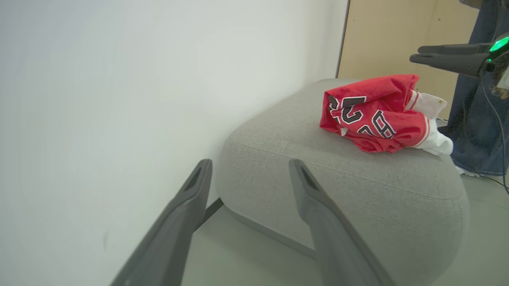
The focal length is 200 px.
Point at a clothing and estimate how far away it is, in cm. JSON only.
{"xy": [377, 112], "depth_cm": 35.3}
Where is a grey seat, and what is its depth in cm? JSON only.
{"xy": [396, 191], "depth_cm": 34.0}
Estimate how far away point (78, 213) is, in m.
0.349
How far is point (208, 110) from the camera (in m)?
0.558
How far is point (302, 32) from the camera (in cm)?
92.8
